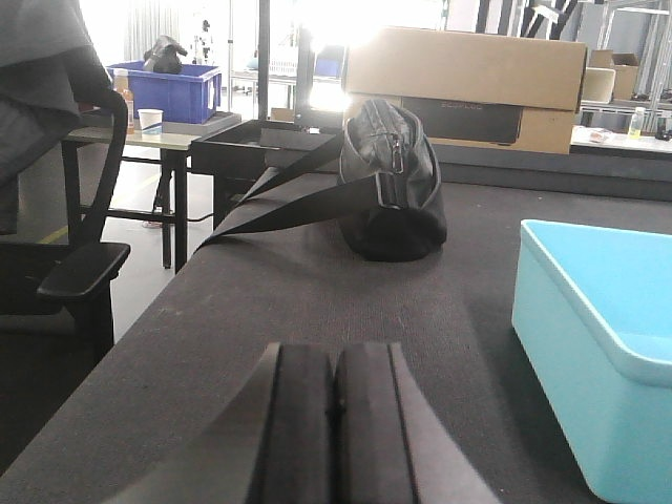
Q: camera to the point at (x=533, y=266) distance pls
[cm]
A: The camera is 41.4 cm from the point at (x=533, y=266).
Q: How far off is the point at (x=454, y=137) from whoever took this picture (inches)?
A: Looks like 44.1 in.
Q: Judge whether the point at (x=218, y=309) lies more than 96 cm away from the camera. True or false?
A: false
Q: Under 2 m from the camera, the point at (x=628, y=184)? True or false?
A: true
